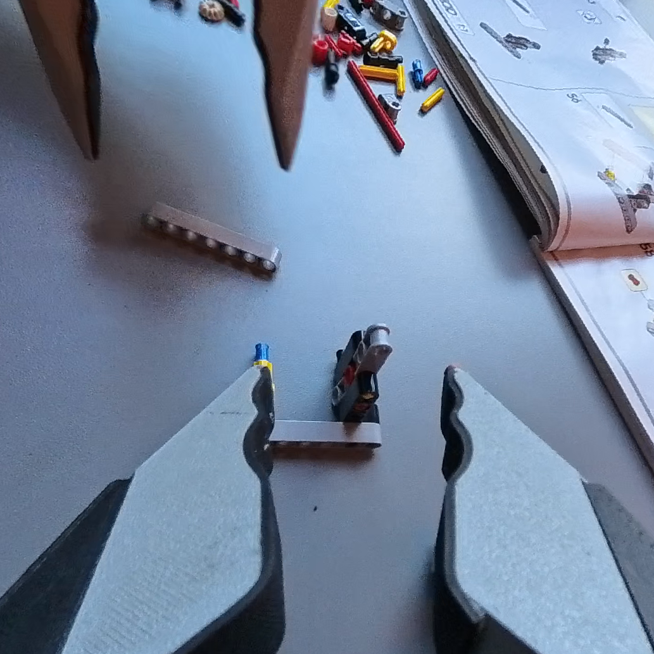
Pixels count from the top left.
**Please determine how far apart pixel (x=3, y=309) and pixel (x=311, y=154) are. [cm]**
15.3 cm.

**Estimate depth: pixel (x=311, y=154). [cm]**
27.0 cm.

**Check whether the distance from the camera to pixel (x=78, y=373) exceeds 14 cm.**
Yes.

**Which of pixel (x=421, y=207) and pixel (x=164, y=205) is the camera farther from?**
Pixel (x=421, y=207).

**How far is pixel (x=547, y=618) to pixel (x=78, y=373)? [cm]**
16.7 cm.

**In this image, which is closer: pixel (x=257, y=212) or pixel (x=547, y=618)?**
Pixel (x=547, y=618).

